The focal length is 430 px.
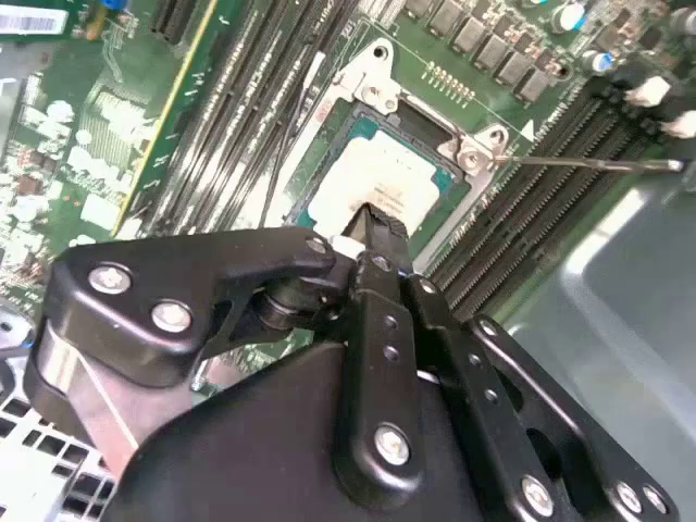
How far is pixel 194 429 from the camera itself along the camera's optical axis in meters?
0.060

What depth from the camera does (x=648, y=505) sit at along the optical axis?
8.3 centimetres

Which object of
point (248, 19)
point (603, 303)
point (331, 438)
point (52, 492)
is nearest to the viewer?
point (331, 438)

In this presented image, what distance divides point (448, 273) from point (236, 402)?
14.8 cm

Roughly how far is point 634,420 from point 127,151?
21.0 cm

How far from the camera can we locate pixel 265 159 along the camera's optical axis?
0.175 meters

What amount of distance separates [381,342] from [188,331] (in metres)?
0.037

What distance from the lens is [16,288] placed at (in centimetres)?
20.3

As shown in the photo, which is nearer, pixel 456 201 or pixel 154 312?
pixel 154 312

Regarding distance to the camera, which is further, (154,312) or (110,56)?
(110,56)

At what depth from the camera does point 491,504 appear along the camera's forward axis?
67mm

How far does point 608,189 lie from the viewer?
7.21 inches

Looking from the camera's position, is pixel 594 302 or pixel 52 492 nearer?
pixel 594 302

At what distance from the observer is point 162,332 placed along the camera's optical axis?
2.69 inches

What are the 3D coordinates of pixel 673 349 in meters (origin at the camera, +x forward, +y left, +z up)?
(0.140, -0.107, -0.030)

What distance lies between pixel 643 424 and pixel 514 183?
99 millimetres

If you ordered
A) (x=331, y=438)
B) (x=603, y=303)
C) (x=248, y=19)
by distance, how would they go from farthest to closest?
1. (x=603, y=303)
2. (x=248, y=19)
3. (x=331, y=438)

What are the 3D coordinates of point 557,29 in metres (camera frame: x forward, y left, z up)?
(0.154, -0.076, 0.083)

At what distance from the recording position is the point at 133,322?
2.63 inches

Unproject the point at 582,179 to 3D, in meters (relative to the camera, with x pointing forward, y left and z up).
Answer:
(0.181, -0.100, 0.033)

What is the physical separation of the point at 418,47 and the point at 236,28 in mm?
66

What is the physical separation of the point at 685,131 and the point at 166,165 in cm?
19.6

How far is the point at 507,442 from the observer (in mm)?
76
